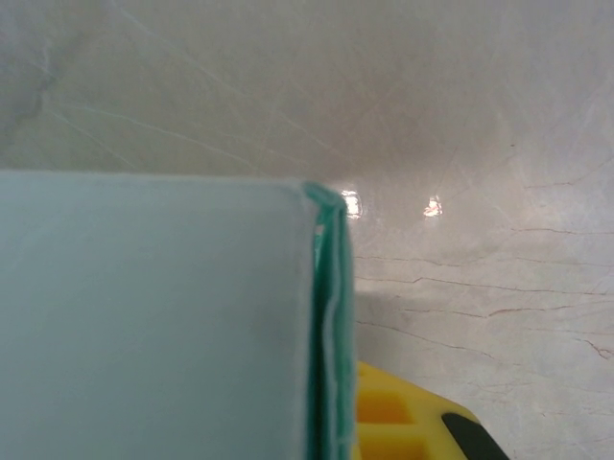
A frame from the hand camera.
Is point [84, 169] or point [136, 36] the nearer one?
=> point [136, 36]
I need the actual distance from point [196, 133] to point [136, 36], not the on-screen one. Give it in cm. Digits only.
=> 2.7
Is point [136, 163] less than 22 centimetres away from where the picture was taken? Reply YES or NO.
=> YES.
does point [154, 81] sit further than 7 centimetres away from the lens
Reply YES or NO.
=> YES.
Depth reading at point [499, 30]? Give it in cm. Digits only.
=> 8.5
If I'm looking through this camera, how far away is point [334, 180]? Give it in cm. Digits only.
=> 11.2
